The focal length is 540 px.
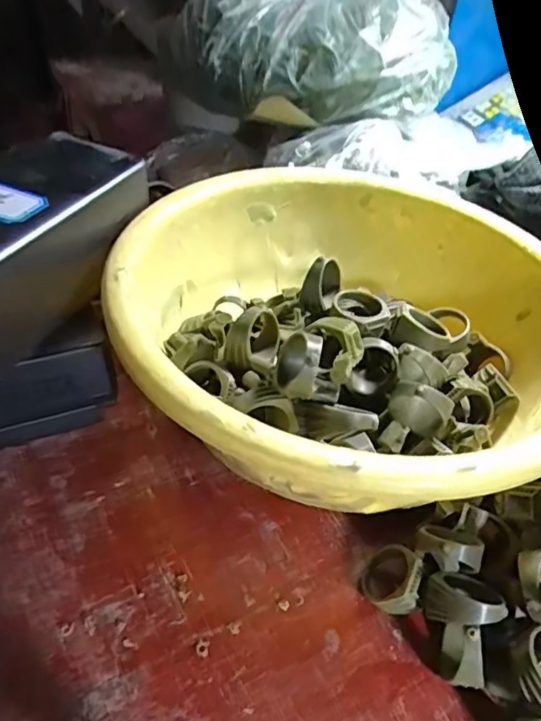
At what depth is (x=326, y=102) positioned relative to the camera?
0.376 m

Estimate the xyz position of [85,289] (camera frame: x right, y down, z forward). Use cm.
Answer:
(-8.5, -3.2, 25.6)

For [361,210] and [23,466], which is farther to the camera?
[361,210]

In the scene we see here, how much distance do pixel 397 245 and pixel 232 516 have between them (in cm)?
20.7

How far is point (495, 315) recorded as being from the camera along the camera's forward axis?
0.312 metres

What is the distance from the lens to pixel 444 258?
0.337m

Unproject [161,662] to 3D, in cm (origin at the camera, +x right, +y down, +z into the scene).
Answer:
(-4.0, 11.1, 19.1)

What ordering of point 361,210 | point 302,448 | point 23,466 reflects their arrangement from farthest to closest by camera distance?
point 361,210 → point 23,466 → point 302,448

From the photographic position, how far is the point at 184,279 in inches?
11.94

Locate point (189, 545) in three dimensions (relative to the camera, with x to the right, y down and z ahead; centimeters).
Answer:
(-3.5, 8.0, 22.8)

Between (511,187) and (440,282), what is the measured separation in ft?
0.311

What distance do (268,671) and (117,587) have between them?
68 millimetres

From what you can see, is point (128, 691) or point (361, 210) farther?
point (361, 210)

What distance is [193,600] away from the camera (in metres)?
0.209

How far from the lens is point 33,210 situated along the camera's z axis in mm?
223

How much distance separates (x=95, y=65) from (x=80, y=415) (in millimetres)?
701

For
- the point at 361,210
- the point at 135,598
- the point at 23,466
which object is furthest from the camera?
the point at 361,210

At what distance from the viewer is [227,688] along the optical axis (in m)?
0.186

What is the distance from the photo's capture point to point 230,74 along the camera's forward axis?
1.293 ft

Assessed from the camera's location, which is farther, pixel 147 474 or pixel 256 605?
pixel 147 474

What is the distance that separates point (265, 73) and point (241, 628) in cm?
33.9

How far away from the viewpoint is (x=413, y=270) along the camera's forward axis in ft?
1.146
